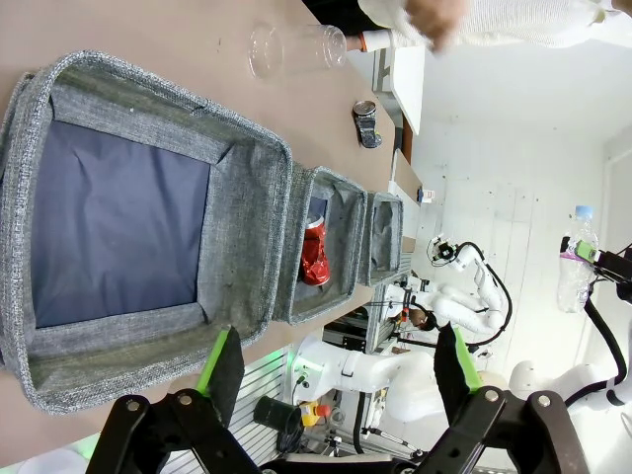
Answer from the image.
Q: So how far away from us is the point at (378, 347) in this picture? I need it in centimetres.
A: The point at (378, 347) lies at roughly 221.0 cm from the camera.
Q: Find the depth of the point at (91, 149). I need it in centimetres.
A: As far as I can tell, the point at (91, 149) is 24.4 cm from the camera.
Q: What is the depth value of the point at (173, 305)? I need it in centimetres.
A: From the viewpoint of this photo, the point at (173, 305) is 36.3 cm away.
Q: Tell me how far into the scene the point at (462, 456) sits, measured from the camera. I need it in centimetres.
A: The point at (462, 456) has a depth from the camera of 7.1 cm.
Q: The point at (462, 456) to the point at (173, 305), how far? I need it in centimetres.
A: The point at (462, 456) and the point at (173, 305) are 35.1 cm apart.
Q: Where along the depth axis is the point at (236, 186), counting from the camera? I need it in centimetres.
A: Measured from the camera, the point at (236, 186) is 40.8 cm away.
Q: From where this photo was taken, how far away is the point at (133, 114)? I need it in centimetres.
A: The estimated depth of the point at (133, 114) from the camera is 27.0 cm.
